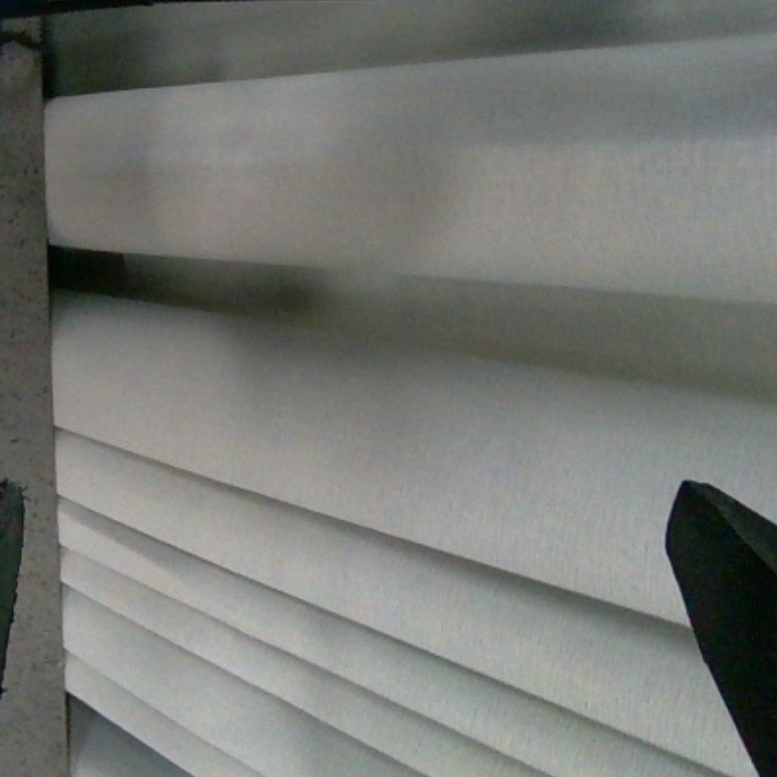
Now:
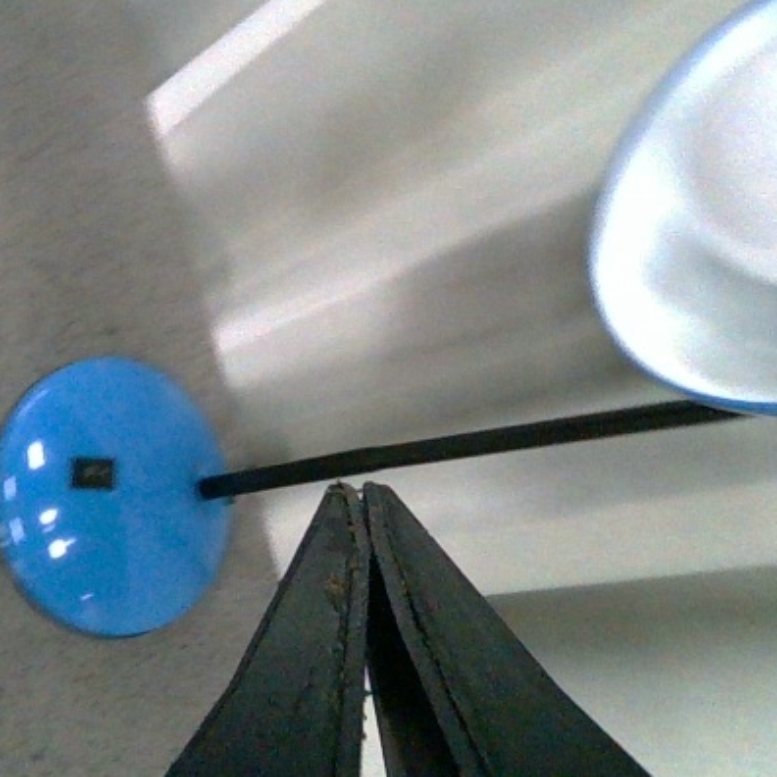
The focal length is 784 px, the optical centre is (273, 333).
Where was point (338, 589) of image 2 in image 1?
on the gripper
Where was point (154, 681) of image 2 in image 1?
out of view
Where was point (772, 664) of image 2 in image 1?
[560, 397]
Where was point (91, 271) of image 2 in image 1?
out of view
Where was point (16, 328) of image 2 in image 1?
out of view
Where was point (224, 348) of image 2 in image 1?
out of view
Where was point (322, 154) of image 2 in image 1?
out of view
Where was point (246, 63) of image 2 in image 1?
out of view
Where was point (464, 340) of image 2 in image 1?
out of view
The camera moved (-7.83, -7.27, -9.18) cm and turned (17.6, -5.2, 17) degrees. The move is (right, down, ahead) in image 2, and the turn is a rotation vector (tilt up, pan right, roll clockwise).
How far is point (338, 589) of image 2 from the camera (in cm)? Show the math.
In image 1: it moves with the camera, so can't triangulate
Estimated depth ≈ 7.7 cm
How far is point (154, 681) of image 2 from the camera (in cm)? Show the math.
In image 1: out of view, so can't triangulate
Estimated depth ≈ 38.7 cm
